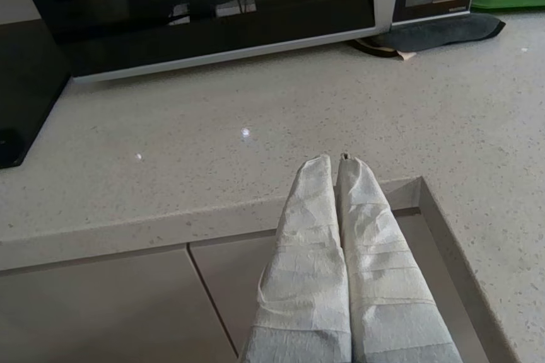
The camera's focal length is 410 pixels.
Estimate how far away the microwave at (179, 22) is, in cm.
46.5
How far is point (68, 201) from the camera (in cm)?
37.8
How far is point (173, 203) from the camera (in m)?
0.36
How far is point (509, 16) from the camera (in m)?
0.55
